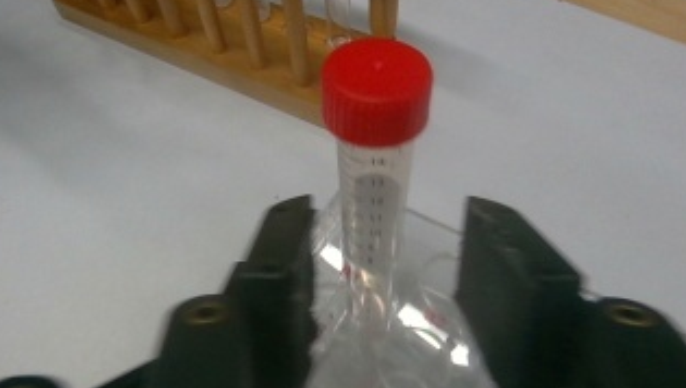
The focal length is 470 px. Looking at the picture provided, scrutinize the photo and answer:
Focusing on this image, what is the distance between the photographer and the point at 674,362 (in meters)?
0.060

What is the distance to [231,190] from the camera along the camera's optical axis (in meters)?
0.233

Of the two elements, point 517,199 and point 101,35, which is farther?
point 101,35

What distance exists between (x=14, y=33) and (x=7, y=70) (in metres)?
0.040

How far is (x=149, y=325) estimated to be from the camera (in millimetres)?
190

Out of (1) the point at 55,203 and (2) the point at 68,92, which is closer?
(1) the point at 55,203

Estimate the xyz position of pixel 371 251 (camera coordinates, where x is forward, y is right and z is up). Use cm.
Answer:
(12.0, 0.7, -1.5)

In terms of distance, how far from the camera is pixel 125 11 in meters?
0.302

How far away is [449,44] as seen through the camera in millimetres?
300

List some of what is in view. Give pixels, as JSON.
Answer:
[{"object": "clear plastic rack", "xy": [403, 386]}]

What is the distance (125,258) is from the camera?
21.0 cm

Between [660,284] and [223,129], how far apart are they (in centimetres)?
22.1

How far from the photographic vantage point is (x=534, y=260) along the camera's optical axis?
0.079 metres

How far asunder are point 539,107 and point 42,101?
11.19 inches

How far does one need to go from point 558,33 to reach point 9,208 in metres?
0.328

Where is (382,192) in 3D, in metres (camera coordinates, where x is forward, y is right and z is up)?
(0.102, 0.008, 0.000)

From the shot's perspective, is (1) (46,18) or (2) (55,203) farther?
(1) (46,18)

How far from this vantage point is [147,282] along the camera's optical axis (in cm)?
20.3
